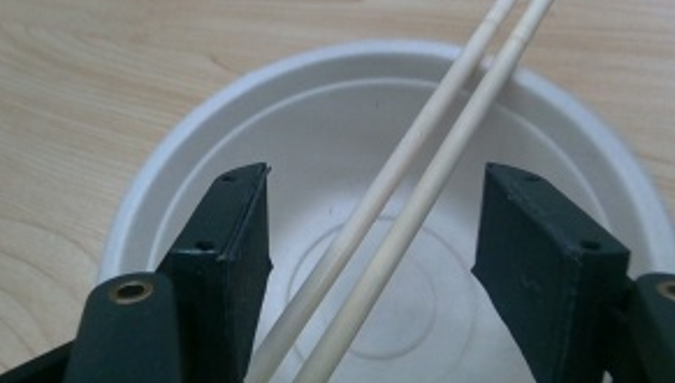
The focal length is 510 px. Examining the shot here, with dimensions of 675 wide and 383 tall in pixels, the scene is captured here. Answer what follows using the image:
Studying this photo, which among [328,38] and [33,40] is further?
[33,40]

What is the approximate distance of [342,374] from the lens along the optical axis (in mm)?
148

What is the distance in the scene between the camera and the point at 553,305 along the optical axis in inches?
2.97

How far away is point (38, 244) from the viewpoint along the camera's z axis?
18.6 cm

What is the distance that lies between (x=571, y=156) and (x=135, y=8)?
22.5 centimetres

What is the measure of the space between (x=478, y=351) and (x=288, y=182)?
77 mm

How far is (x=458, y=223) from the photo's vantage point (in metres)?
0.165

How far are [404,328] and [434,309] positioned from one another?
0.42 inches

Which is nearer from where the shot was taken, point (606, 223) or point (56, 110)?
point (606, 223)

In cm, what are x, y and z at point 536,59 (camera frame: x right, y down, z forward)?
(7.9, -5.2, 19.8)

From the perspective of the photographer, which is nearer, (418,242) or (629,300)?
(629,300)

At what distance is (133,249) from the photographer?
132 mm

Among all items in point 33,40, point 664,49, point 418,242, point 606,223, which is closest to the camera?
point 606,223

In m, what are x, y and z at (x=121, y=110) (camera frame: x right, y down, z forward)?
(-0.094, -0.035, 0.218)

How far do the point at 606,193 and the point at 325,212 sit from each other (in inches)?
3.36

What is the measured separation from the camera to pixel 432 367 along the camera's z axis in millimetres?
145

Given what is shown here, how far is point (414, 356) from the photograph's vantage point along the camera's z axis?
0.485ft

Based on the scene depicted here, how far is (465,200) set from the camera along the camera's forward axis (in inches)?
6.43

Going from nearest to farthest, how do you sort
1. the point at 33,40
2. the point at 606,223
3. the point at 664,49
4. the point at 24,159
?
the point at 606,223, the point at 664,49, the point at 24,159, the point at 33,40

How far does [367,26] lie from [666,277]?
0.178 m

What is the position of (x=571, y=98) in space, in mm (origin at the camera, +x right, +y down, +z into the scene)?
(61, -24, 131)

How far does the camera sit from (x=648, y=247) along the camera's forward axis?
108 millimetres

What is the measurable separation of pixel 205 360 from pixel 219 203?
0.025 metres
